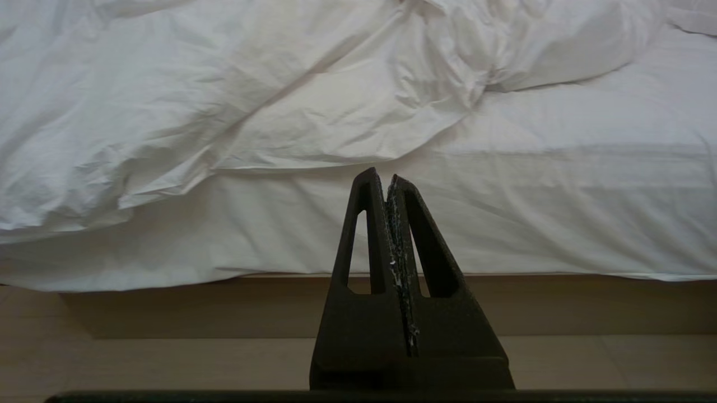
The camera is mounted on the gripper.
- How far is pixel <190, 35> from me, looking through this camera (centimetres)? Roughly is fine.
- Roughly 46 centimetres.
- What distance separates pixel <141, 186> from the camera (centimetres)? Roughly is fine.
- Roughly 45 centimetres.
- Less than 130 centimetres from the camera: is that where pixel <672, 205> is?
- Yes.
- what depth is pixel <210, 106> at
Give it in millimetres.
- Roughly 437 millimetres.
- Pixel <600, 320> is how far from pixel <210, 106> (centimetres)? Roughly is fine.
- Roughly 90 centimetres.
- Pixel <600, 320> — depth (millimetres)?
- Roughly 813 millimetres.
